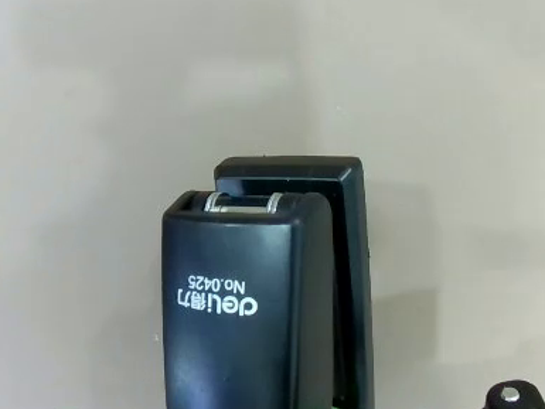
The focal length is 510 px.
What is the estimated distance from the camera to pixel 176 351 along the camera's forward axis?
0.091 meters

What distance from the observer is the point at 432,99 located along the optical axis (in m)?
0.149

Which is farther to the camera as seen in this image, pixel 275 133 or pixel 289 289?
pixel 275 133

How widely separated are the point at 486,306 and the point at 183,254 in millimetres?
125

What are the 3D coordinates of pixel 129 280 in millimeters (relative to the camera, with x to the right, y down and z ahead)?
(-45, 24, 157)

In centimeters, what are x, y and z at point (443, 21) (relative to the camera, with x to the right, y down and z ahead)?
(5.2, -5.5, 14.2)

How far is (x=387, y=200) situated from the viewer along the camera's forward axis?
156mm

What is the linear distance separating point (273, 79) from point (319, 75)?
1.3cm

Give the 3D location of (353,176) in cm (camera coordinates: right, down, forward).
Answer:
(1.7, -0.6, 10.5)

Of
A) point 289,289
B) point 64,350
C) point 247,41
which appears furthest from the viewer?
point 64,350

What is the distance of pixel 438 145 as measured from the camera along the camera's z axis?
0.153 metres

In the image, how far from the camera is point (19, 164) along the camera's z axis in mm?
144

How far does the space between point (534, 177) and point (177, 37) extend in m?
0.122

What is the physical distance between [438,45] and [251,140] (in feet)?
0.207

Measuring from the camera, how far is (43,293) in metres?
0.156

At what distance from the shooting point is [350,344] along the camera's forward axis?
119mm

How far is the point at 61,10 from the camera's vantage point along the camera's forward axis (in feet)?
0.435

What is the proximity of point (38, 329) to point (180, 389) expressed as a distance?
0.092 metres

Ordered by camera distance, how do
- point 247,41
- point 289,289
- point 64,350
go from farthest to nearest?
point 64,350
point 247,41
point 289,289

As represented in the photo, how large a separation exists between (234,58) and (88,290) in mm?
86

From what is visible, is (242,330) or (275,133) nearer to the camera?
(242,330)

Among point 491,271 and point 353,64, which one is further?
point 491,271

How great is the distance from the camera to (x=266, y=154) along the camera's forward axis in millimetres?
149
